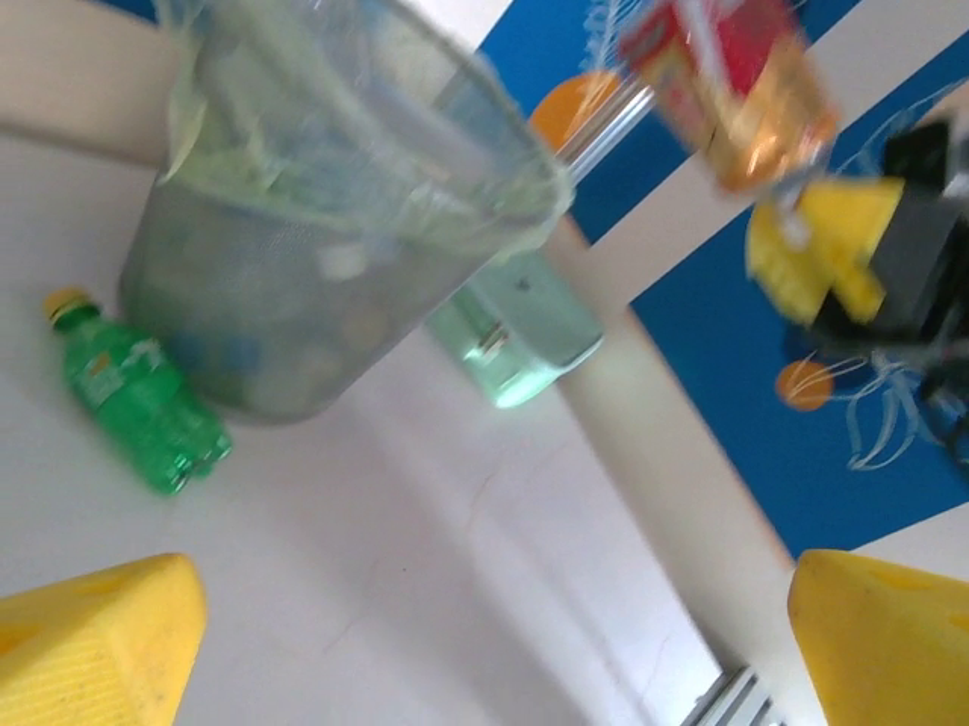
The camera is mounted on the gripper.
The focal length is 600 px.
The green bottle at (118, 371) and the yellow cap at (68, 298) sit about 7 cm from each other.
